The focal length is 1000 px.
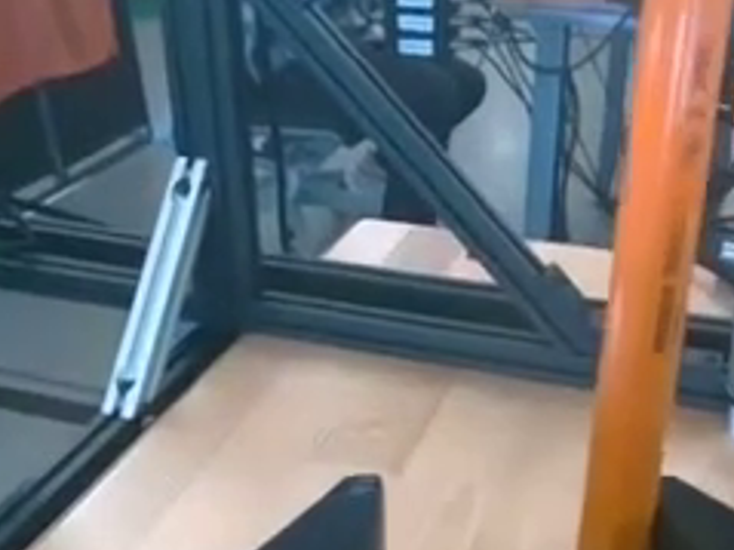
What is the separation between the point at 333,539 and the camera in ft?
0.273

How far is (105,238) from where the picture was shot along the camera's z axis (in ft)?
2.221

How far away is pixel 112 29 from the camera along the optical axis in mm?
3138

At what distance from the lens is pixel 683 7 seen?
0.084 m

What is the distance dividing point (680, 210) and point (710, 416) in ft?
1.467

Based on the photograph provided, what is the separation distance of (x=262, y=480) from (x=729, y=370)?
24.6 cm

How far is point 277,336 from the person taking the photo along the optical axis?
594 mm

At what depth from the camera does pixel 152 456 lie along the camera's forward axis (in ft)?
1.615

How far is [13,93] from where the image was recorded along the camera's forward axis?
9.259 feet

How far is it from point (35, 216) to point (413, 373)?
319 mm

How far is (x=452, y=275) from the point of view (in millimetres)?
646

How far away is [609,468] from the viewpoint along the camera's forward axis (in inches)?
3.71

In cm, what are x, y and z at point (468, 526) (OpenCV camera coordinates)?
(4.6, 11.3, 43.2)

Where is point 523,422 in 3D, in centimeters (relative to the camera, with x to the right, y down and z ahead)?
(8.2, 7.7, 50.4)

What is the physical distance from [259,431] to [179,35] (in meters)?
0.211

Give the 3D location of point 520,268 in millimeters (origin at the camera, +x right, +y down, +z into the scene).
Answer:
(82, -3, 521)

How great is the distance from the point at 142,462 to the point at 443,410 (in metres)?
0.155
